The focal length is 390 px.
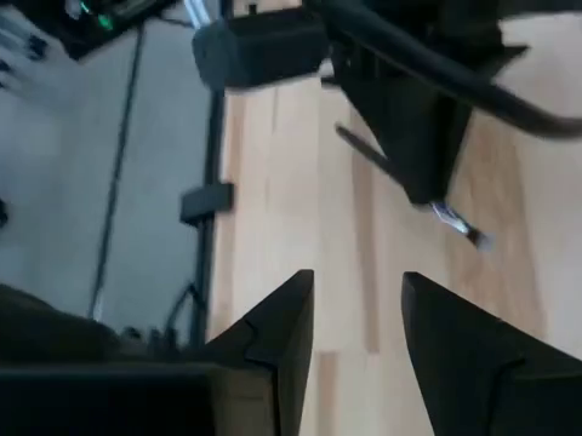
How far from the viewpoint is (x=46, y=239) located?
6.918 feet

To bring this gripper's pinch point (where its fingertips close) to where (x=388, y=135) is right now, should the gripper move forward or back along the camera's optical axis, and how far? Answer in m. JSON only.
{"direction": "forward", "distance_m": 0.069}

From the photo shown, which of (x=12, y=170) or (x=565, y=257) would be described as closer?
(x=565, y=257)

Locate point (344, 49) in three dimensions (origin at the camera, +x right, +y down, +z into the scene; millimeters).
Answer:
(20, -63, 146)

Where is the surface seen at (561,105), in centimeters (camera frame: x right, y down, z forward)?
(14.9, -6.2, 20.5)

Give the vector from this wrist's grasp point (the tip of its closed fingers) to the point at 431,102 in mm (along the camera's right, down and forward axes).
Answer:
(39, -67, 51)

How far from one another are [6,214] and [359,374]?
2763mm

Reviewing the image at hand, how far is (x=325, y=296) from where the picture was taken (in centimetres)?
25.8

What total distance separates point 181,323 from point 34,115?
282.0cm

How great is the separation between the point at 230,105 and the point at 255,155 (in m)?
0.065

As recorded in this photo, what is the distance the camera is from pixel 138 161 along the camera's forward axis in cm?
183.4

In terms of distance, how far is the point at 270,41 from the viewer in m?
0.114

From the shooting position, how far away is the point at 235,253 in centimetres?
31.1

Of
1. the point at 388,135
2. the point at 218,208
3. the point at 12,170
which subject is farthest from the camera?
the point at 12,170

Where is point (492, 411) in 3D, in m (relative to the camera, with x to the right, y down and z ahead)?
(0.031, 0.030, 0.058)

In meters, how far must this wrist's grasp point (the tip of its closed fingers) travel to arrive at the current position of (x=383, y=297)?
0.136

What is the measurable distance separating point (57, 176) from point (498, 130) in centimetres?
242.5

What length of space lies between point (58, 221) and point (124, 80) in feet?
2.595

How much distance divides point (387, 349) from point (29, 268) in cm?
236.1

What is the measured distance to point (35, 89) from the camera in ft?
8.768

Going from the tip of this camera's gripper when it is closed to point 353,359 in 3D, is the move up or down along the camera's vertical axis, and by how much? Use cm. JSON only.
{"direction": "down", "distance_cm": 6.7}

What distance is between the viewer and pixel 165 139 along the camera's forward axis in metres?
1.770

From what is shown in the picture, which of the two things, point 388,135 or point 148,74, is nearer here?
point 388,135

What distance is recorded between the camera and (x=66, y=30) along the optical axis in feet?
1.689

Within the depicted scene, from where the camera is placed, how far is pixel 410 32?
5.45 inches

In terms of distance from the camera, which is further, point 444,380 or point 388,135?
point 388,135

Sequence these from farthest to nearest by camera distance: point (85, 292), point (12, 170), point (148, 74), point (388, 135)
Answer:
point (12, 170)
point (148, 74)
point (85, 292)
point (388, 135)
